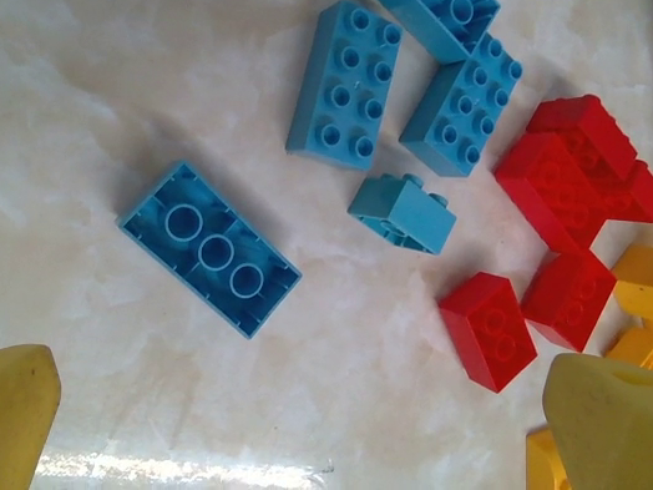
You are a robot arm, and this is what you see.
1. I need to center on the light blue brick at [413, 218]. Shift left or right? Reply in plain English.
Should be right.
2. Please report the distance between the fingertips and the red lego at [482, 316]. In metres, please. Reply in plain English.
The gap is 0.166 meters.
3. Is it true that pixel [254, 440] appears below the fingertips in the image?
Yes.
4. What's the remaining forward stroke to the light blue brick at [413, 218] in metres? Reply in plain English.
Around 0.108 meters forward.
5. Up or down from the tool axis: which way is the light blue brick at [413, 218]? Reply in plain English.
The gripper should go down.
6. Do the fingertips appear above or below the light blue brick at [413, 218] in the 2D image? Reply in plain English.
In the 2D image, the fingertips are below the light blue brick at [413, 218].
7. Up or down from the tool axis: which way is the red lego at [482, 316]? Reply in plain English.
It's down in the gripper's frame.
